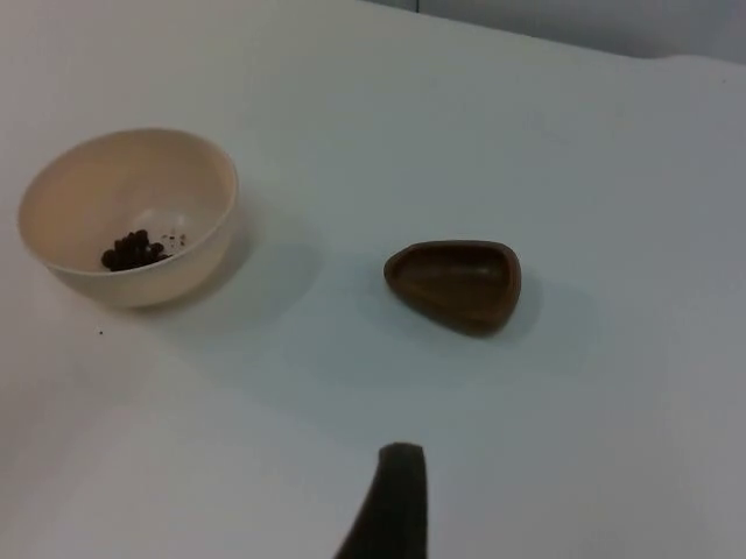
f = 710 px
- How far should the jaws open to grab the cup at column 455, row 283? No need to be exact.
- 9 centimeters
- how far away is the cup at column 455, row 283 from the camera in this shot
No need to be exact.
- 50 centimeters
